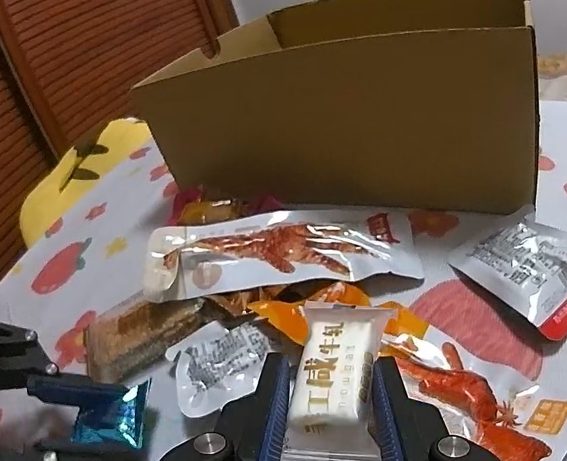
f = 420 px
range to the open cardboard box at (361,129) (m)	0.252
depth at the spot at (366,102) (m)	0.236
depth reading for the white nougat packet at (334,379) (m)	0.117
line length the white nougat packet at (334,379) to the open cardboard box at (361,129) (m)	0.176
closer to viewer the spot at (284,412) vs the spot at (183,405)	spot at (284,412)
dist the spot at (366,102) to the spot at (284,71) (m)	0.055
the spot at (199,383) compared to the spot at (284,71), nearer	spot at (199,383)
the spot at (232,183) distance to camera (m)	0.346
